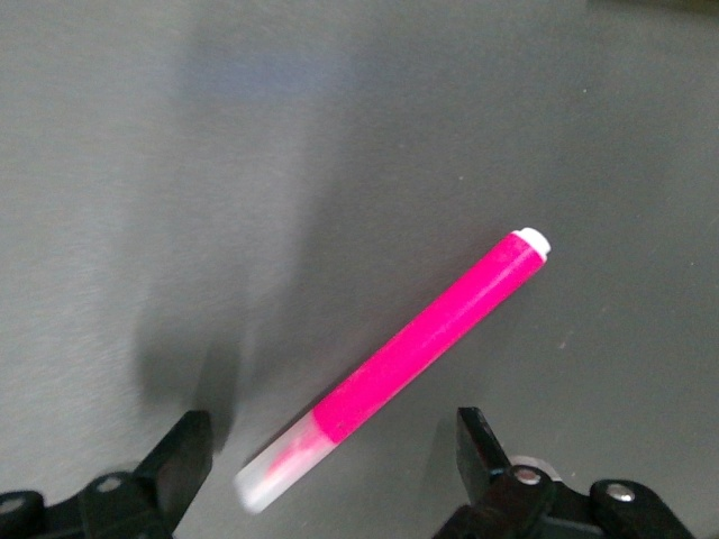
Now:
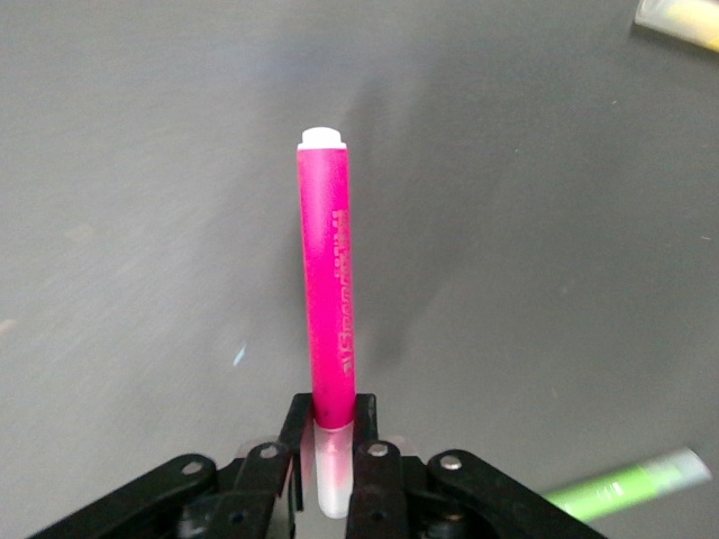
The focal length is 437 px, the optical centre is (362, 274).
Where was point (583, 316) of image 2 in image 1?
[593, 373]
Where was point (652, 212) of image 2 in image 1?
[661, 225]
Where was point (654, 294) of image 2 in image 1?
[683, 328]
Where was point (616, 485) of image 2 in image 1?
out of view
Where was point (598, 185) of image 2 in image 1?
[582, 204]
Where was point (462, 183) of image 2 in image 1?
[394, 235]
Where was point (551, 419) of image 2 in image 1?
hidden
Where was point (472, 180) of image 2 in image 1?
[407, 228]
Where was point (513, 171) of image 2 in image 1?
[462, 206]
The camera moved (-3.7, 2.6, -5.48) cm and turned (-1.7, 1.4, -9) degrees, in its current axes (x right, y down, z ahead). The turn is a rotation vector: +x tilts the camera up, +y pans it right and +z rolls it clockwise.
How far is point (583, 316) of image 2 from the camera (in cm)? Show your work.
Same point in image 1: (593, 373)
Lens distortion: small
Without the rotation = (593, 373) rotated by (1.7, -1.4, 9) degrees = (561, 392)
Disparity in y = 392 - 316 = 76 px
Pixels from centre = 392 - 274 = 118 px
Depth = (focal length * move down - pixels from centre * move ahead) / disparity = (437 * 2.6 - 118 * (-5.48)) / 76 = (1136.2 - (-646.64)) / 76 = 1782.84 / 76 = 23.5 cm
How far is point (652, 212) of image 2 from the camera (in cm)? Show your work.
Same point in image 1: (661, 225)
Lens distortion: small
Without the rotation = (661, 225) rotated by (1.7, -1.4, 9) degrees = (651, 259)
Disparity in y = 259 - 212 = 47 px
Pixels from centre = 259 - 274 = -15 px
Depth = (focal length * move down - pixels from centre * move ahead) / disparity = (437 * 2.6 - (-15) * (-5.48)) / 47 = (1136.2 - 82.2) / 47 = 1054 / 47 = 22.4 cm
